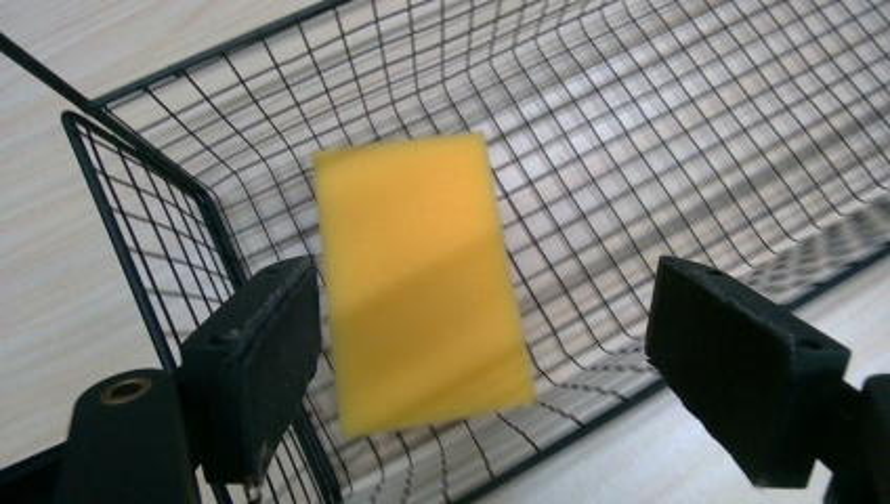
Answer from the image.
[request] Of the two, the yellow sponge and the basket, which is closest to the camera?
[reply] the yellow sponge
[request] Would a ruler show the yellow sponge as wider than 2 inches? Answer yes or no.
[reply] yes
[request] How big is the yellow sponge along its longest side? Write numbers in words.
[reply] four inches
